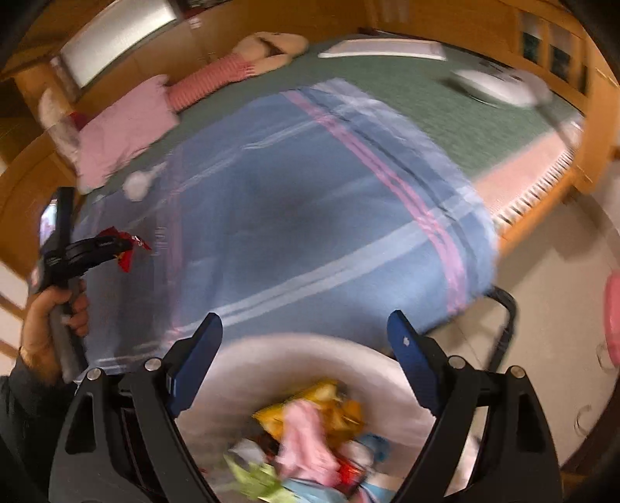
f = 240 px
Question: Let me check the distance from point (423, 255) to point (296, 209).
A) 6.6 inches B) 18.8 inches C) 11.2 inches D) 3.9 inches
Answer: A) 6.6 inches

Question: Given point (451, 361) and point (423, 255), return the one farther from the camera.
A) point (423, 255) B) point (451, 361)
Answer: A) point (423, 255)

Question: Between point (248, 352) and point (242, 161), what's the distance?
A) 7.3 inches B) 3.9 inches C) 13.6 inches D) 2.1 inches
Answer: C) 13.6 inches

Question: the depth at point (296, 209)?
A) 84.2 inches B) 44.1 inches C) 23.1 inches D) 12.1 inches
Answer: D) 12.1 inches

Question: Tell me if point (248, 352) is farther away than point (242, 161).
A) Yes B) No
Answer: B) No

Question: Checking: how far is point (173, 288) from my camera right now?
A) 5.5 inches B) 11.5 inches C) 8.0 inches D) 16.6 inches
Answer: B) 11.5 inches

Question: Work out how far point (400, 397) is from the camera's viewpoint.
A) 11.7 inches B) 5.9 inches
Answer: B) 5.9 inches

